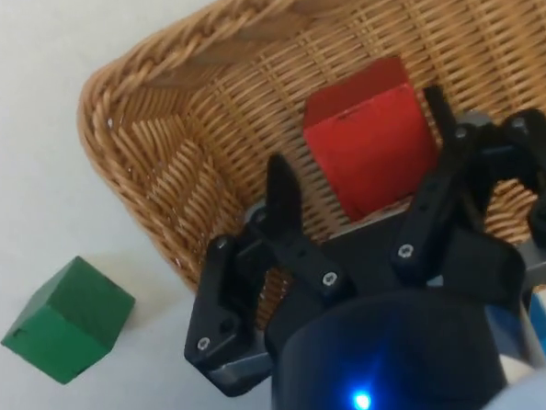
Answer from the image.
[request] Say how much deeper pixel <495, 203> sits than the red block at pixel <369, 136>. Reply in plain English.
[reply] The distance from the camera to pixel <495, 203> exceeds that to the red block at pixel <369, 136> by 2.6 inches.
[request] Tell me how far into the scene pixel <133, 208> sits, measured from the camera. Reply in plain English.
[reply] The distance between the camera and pixel <133, 208> comes out to 10.5 inches.
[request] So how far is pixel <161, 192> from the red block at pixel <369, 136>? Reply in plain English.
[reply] The distance of pixel <161, 192> from the red block at pixel <369, 136> is about 4.1 inches.
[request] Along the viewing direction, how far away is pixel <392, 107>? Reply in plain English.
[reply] Relative to the camera, pixel <392, 107> sits at a depth of 9.1 inches.
